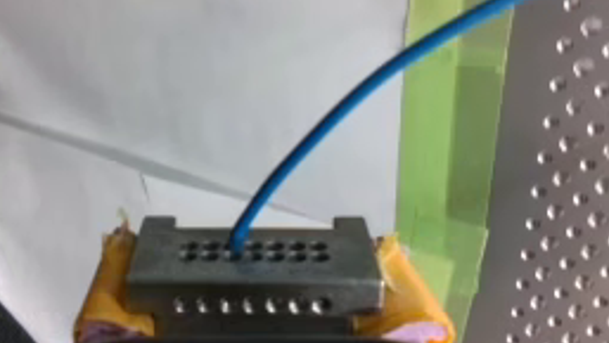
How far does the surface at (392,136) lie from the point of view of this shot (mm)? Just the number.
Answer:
403
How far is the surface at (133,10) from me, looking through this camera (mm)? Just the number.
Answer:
436
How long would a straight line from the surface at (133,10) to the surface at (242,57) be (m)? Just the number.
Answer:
0.079
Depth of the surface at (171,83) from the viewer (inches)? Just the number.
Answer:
17.8
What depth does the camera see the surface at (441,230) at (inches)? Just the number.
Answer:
16.5
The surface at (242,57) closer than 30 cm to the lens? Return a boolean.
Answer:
false
